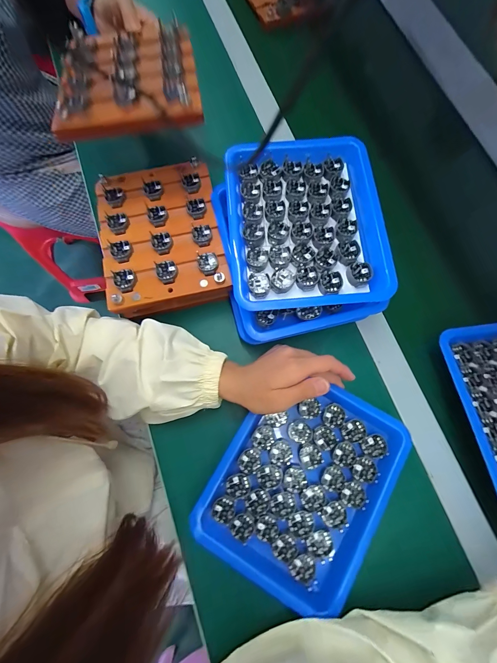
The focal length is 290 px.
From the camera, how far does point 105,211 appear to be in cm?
36.1

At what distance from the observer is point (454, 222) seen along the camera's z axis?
1.330 m

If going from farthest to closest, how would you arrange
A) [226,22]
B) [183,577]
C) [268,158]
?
[226,22] → [183,577] → [268,158]

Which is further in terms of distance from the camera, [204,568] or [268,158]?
[268,158]

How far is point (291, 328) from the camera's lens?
1.076ft

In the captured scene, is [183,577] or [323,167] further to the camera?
[183,577]

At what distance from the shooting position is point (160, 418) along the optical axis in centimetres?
33.7

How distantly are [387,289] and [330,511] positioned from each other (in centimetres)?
25.1

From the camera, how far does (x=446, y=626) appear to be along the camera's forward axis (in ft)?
0.819

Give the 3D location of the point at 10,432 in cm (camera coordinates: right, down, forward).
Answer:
(-16.0, 6.8, 19.2)

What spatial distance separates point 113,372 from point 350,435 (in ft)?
0.916

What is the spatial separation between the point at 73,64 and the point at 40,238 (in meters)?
0.567

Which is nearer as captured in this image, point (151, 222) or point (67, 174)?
point (151, 222)

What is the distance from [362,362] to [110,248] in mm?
348

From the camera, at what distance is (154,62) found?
1.053 feet

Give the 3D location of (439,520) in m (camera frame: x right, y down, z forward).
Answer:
(0.228, 0.226, 0.341)

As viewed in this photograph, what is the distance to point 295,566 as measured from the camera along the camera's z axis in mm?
305

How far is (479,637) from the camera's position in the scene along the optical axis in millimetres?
240

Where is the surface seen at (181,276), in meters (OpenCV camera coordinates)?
(-0.081, -0.066, 0.344)

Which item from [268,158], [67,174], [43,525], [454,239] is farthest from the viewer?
[454,239]

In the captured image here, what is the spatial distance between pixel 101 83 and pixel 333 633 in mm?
602

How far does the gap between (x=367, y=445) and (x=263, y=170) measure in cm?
35.8

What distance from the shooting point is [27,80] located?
47.9cm
